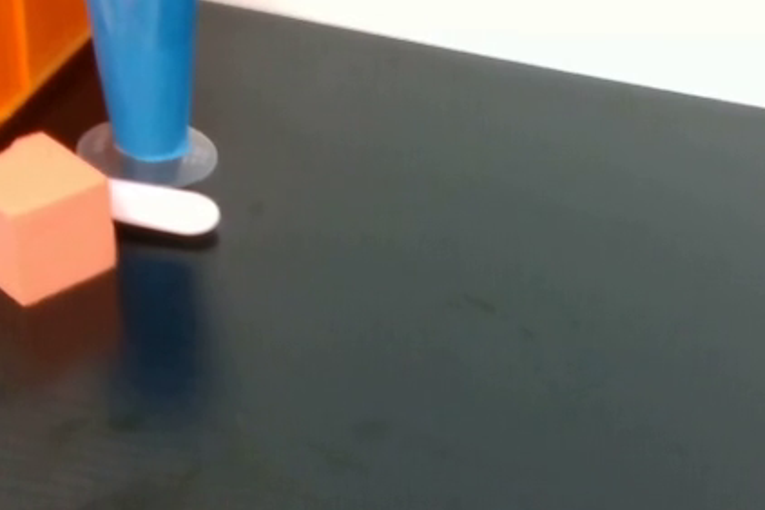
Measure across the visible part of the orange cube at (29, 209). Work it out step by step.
Actual size ~ 3.5 cm
Edge pixels: (3, 152), (66, 289)
Apparent size = sqrt((66 - 3)**2 + (289 - 152)**2) = 151 px
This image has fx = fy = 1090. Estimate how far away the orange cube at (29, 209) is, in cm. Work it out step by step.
Distance from the camera = focal length * actual size / apparent size = 1090 * 3.5 / 151 = 25.3 cm
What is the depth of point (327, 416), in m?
0.27
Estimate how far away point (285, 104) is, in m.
0.36
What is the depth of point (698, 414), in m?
0.30
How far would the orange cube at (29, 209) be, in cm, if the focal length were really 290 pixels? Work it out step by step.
Distance from the camera = focal length * actual size / apparent size = 290 * 3.5 / 151 = 6.7 cm
